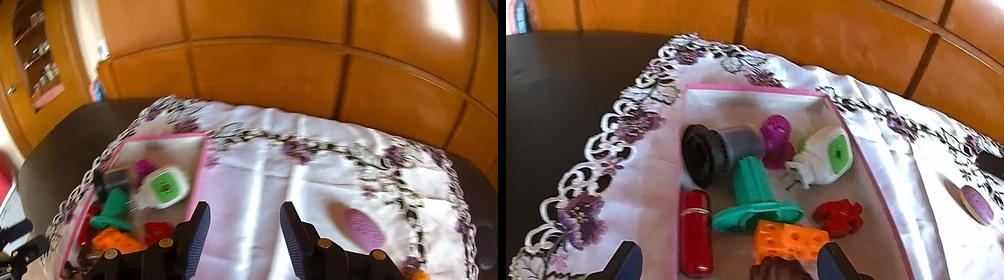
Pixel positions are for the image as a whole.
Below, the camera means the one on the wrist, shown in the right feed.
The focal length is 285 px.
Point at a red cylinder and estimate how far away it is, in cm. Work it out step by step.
Pixel: (695, 235)
Endpoints: (678, 234), (712, 232)
Size in the image = sqrt((712 - 678)^2 + (234 - 232)^2) = 34 px
Real size ≈ 2.6 cm
Distance = focal length * real size / size in the image = 285 * 2.6 / 34 = 21.8 cm
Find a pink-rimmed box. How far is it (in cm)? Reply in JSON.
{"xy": [867, 190], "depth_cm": 26.6}
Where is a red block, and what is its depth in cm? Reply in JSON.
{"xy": [838, 218], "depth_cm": 24.0}
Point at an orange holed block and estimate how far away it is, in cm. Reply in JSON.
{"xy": [789, 237], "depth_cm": 21.4}
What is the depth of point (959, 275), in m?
0.228
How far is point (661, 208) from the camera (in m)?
0.250
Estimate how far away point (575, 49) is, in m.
0.468
